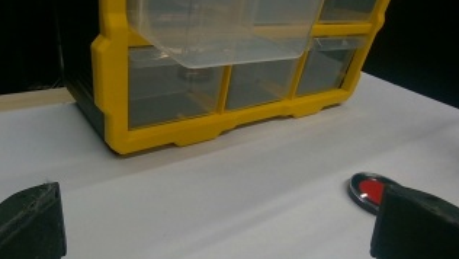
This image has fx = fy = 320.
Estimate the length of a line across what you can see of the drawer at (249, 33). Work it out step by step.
True span: about 12.9 cm
Edges: (140, 33), (310, 33)
Span in pixels = 310 - 140 = 170 px
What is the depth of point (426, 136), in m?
0.45
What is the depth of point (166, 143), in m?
0.34
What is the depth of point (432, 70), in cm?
64.7
